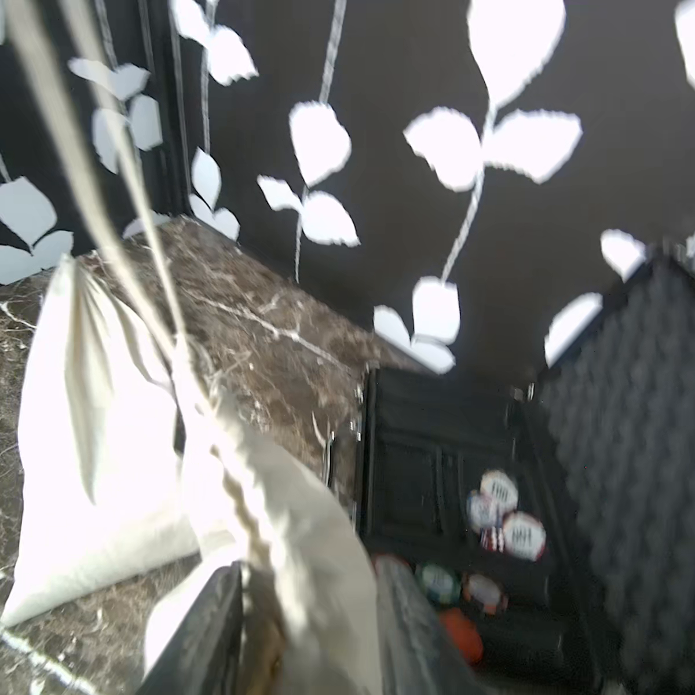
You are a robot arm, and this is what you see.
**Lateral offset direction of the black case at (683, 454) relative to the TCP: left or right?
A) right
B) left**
A

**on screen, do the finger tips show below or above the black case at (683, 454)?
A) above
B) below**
B

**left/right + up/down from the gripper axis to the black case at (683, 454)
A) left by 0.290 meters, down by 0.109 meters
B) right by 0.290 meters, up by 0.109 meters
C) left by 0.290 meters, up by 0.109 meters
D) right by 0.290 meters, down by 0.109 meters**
D

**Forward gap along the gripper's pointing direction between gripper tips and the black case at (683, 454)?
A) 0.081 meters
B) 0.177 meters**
B

